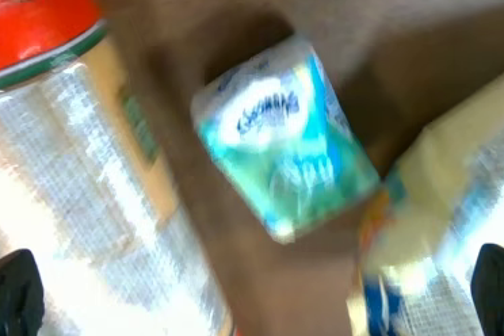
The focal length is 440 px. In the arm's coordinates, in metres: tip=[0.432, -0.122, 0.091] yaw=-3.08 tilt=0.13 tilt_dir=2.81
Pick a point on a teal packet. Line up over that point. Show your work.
Teal packet: pixel (268, 118)
Going straight down, the gripper lands at: (232, 107)
Offset right in the image ≈ 0.014 m
Offset up in the image ≈ -0.005 m
Image right, in the arm's axes = (cos(yaw), sin(yaw)) = (cos(-3.08), sin(-3.08)) = (-0.998, -0.062)
Image up, in the arm's axes = (-sin(yaw), cos(yaw)) = (0.062, -0.998)
Move = offset right · image right + offset up · image up = 0.014 · (-0.998, -0.062) + (-0.005) · (0.062, -0.998) = (-0.014, 0.004) m
New position = tip + move = (0.432, -0.122) + (-0.014, 0.004) = (0.418, -0.118) m
Distance to move = √((-0.014)² + 0.004²) = 0.015 m
Lined up before the move (within 0.02 m)? 0.015 < 0.02, so yes
